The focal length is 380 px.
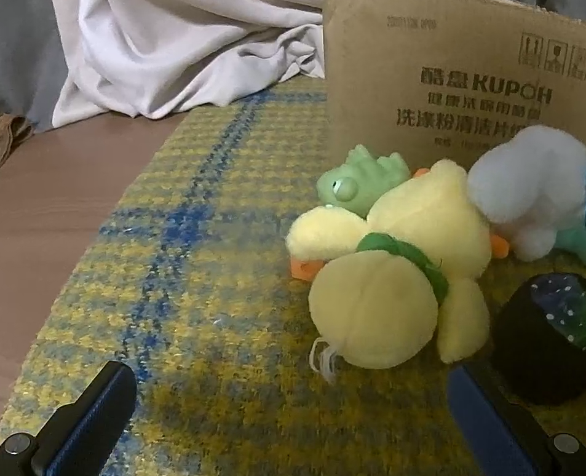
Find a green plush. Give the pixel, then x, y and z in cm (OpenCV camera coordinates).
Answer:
(358, 183), at (3.8, -3.2, 21.8)

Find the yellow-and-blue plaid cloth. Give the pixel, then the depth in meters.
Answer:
[204, 307], 0.212 meters

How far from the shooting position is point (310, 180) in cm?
30.7

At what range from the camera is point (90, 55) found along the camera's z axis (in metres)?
0.390

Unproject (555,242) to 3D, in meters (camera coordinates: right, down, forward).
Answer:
(0.183, 0.001, 0.218)

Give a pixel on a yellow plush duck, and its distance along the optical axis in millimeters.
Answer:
[395, 288], 154 millimeters

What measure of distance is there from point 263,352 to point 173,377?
49 mm

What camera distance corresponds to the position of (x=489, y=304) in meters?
0.197

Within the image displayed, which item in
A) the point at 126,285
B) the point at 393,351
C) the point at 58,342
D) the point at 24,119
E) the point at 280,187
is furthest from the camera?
the point at 24,119

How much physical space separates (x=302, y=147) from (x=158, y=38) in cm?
26.6

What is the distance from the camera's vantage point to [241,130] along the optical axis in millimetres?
397

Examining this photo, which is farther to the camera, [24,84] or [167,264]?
[24,84]

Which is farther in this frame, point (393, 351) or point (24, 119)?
point (24, 119)

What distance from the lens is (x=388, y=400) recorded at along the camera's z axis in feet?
0.528

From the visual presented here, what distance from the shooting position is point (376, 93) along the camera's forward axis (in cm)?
25.5

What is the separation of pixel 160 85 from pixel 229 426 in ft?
1.354

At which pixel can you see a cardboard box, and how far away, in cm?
(468,66), 22.5 cm

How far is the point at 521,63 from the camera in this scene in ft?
0.695

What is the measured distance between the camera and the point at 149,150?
0.390m

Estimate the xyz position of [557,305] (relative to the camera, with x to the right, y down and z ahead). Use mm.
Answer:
(110, 27, 128)

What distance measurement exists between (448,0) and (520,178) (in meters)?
0.135
